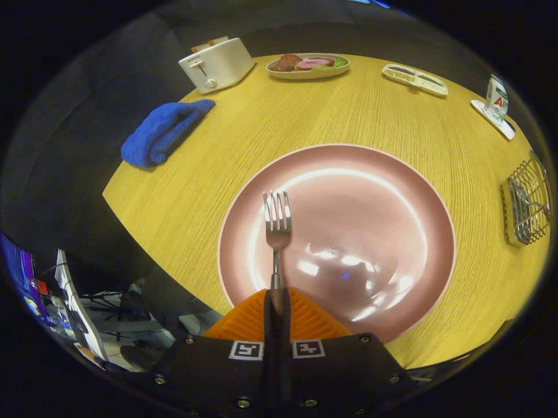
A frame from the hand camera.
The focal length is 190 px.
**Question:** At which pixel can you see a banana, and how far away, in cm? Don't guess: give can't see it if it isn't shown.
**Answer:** can't see it

**Question:** Locate the pink plate with one point. Don't guess: give can't see it if it isn't shown.
**Answer:** x=396, y=192

**Question:** For this image, determine the depth of the surface at x=312, y=289.
**Answer:** Approx. 15 cm.

**Question:** What's nearer the camera in this picture, the table at x=227, y=151 or the surface at x=163, y=323? Don't guess: give can't see it if it isn't shown.
**Answer:** The table at x=227, y=151.

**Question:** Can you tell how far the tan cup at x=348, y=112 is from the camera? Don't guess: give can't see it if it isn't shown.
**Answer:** can't see it

**Question:** What's the camera's distance to the surface at x=386, y=204?
**Answer:** Approx. 16 cm.

**Question:** Point to a fork, then give the depth in cm. Don't guess: give can't see it if it isn't shown.
**Answer:** x=277, y=231, 17 cm

